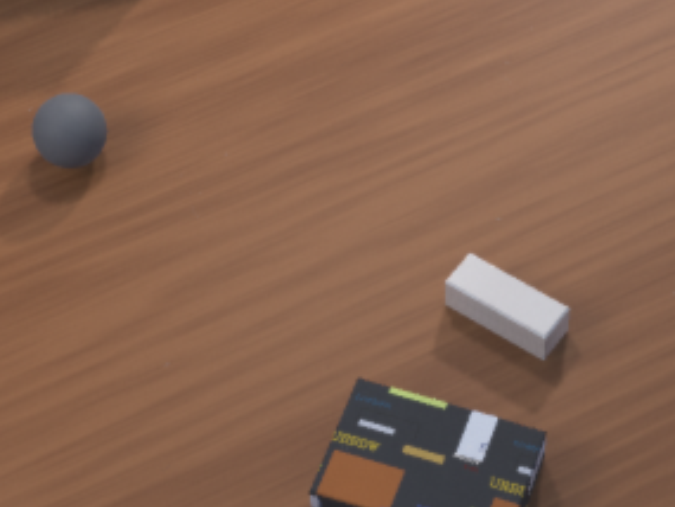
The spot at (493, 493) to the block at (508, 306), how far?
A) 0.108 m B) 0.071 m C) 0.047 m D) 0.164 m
A) 0.108 m
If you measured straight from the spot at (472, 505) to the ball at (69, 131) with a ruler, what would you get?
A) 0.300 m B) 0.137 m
A) 0.300 m
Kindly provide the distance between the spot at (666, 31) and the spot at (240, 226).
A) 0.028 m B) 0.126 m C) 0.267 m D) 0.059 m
C) 0.267 m
